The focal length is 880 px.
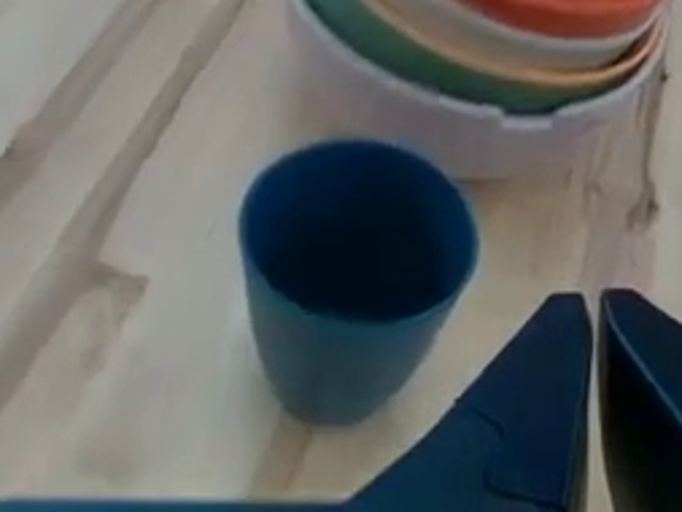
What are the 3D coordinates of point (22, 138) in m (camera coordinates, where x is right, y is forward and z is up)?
(-0.143, 0.425, 0.055)

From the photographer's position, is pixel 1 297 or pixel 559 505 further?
pixel 1 297

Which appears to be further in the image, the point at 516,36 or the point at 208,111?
the point at 208,111

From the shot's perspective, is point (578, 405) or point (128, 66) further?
point (128, 66)

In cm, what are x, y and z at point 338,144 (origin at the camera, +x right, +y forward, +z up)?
(0.0, 30.4, 3.9)

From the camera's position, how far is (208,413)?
1.181ft

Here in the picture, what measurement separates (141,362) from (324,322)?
12.5 cm

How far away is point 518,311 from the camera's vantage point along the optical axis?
40.0 cm

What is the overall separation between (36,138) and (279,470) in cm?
19.4

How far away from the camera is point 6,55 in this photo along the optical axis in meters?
0.45

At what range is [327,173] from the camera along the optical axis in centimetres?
31.5

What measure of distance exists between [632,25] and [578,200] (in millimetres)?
117

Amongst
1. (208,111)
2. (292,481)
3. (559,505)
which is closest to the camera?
(559,505)

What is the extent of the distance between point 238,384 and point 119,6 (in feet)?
0.75

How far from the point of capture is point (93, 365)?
1.206 ft

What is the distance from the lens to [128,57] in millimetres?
461

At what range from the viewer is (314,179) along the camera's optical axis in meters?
0.31

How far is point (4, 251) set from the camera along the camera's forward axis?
1.285 feet

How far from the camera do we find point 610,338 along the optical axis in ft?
0.28

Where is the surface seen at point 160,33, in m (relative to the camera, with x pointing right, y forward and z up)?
(-0.093, 0.474, 0.118)

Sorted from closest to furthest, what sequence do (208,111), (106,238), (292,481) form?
(292,481) < (106,238) < (208,111)

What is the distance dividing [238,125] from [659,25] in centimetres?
20.9

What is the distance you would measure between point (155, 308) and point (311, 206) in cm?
9.7
